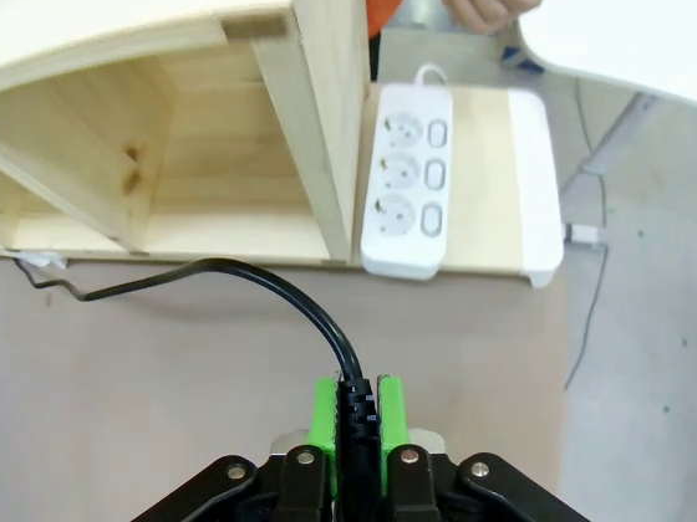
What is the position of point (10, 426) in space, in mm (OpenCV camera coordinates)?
(-425, 202, 423)

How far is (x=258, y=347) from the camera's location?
435 millimetres

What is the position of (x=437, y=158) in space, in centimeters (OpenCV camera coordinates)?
(7.7, -9.0, 38.2)

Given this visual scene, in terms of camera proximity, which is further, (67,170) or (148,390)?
(148,390)

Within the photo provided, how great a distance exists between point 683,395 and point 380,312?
4.521 feet

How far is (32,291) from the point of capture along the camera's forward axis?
1.547 ft

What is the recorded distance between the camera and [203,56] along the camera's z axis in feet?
1.257

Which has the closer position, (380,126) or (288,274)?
(380,126)

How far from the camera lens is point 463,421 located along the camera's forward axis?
1.316 ft

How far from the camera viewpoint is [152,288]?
460 millimetres

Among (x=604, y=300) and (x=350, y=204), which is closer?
(x=350, y=204)

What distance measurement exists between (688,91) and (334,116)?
0.633 meters

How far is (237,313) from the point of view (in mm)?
446

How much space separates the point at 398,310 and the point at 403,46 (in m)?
1.498

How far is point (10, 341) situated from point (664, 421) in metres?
1.680

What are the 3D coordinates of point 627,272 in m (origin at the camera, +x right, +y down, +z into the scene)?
(0.933, 0.029, 1.305)

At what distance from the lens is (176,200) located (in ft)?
1.339

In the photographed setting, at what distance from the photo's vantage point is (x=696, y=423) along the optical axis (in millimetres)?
1134

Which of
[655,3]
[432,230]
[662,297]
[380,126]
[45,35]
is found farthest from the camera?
[662,297]

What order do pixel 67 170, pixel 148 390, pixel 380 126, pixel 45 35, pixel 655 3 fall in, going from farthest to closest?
pixel 655 3
pixel 148 390
pixel 380 126
pixel 67 170
pixel 45 35

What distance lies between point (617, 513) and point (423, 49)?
1.801 m

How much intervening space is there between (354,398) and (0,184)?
47.9cm

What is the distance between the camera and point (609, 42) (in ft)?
1.776
